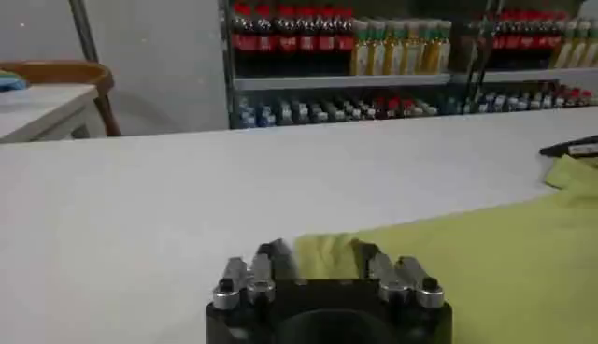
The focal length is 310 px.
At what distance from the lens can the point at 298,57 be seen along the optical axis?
1.15 m

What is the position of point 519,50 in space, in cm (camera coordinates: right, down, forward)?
(95.3, -54.5, 132.4)

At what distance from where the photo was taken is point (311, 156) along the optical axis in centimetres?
37.5

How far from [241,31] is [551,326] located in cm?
112.0

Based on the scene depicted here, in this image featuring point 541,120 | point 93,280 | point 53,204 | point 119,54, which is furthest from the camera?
point 119,54

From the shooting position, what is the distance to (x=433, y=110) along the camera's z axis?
1340 mm

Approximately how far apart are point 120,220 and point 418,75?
1267 mm

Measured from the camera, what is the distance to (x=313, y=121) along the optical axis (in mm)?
1283

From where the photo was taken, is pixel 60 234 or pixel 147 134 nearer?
pixel 60 234

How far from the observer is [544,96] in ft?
5.08

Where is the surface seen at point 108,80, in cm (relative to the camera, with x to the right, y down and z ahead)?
(-70.1, -34.9, 112.3)

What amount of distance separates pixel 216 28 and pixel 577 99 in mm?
1802

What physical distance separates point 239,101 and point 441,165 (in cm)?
113.6

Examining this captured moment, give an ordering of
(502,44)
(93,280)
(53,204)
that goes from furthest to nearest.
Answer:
(502,44)
(53,204)
(93,280)

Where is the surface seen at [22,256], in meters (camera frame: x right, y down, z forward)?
(-0.199, 0.058, 0.220)

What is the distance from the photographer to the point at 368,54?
1.18 metres

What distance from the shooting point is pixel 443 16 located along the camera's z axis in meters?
1.29

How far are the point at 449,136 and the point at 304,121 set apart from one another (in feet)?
2.70

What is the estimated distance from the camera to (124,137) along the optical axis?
1.375 feet

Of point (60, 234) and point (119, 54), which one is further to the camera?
point (119, 54)

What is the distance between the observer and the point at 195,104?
64.81 inches

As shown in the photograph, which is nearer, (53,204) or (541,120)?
(53,204)

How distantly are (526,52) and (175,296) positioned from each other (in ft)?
5.60
